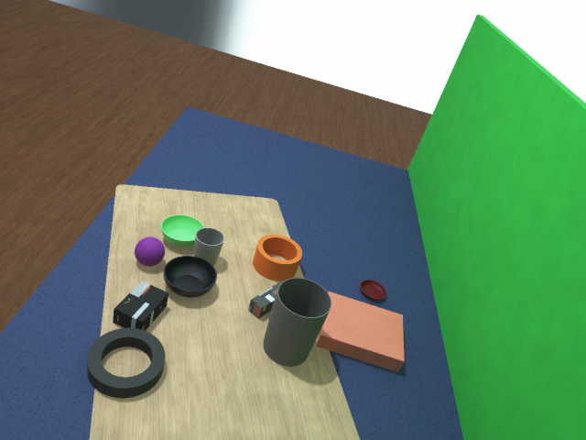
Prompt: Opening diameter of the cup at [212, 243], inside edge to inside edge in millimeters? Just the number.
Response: 55

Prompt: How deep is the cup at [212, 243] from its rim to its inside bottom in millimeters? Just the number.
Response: 62

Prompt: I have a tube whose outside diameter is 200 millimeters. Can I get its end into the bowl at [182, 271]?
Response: no

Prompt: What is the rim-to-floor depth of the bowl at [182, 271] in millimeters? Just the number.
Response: 31

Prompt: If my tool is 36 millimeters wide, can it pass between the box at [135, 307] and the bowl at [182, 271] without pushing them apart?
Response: no

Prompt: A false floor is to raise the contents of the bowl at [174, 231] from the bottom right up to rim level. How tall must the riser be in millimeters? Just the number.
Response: 27

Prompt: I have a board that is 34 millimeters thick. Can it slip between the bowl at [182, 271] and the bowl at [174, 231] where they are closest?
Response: yes

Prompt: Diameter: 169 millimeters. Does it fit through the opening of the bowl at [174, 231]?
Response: no

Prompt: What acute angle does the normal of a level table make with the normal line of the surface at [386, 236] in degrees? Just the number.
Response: 0

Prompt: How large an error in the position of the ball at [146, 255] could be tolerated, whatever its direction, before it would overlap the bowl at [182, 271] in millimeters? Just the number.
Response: 21

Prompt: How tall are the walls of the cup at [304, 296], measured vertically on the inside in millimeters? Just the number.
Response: 124

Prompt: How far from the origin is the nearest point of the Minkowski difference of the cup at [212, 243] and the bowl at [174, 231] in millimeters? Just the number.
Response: 6

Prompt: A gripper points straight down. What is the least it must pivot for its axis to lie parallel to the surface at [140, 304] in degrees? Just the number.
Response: 90

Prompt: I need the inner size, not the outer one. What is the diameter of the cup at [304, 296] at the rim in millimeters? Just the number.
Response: 90

